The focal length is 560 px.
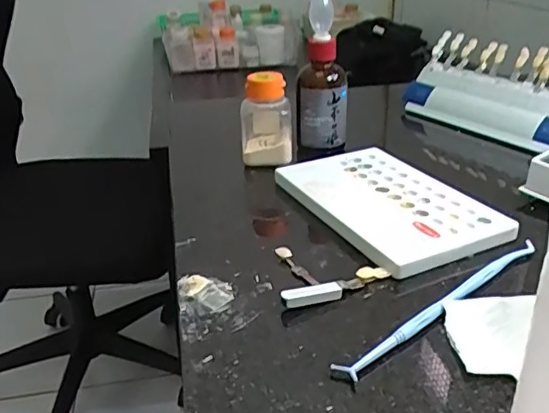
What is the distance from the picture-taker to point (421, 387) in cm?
24.4

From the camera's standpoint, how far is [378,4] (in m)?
1.377

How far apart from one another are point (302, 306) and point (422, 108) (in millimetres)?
344

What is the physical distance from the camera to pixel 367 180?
16.25 inches

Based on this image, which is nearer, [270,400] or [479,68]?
[270,400]

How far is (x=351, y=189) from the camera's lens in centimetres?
39.9

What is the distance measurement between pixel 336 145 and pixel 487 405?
28.5 cm

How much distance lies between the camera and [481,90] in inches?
21.07

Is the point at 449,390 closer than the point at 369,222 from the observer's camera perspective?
Yes

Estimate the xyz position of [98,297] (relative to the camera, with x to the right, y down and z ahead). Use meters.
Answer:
(-0.484, 0.251, 1.549)

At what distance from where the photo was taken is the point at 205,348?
0.271 m

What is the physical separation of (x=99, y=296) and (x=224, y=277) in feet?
4.325

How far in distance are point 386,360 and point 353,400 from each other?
29 mm

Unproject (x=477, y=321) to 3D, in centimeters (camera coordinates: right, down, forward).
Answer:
(10.0, 5.7, 27.8)

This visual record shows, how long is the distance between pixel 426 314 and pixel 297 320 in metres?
0.065

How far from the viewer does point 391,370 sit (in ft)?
0.836

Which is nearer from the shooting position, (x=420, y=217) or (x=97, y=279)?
(x=420, y=217)

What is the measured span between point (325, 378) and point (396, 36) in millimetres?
899

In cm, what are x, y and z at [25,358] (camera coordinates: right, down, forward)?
(-56.1, 34.1, 126.6)

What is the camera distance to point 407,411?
233 mm

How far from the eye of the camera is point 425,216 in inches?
14.18

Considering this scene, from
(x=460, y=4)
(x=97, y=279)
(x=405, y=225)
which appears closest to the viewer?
(x=405, y=225)

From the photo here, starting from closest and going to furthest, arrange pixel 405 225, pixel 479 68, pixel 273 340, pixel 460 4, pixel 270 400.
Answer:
pixel 270 400
pixel 273 340
pixel 405 225
pixel 479 68
pixel 460 4
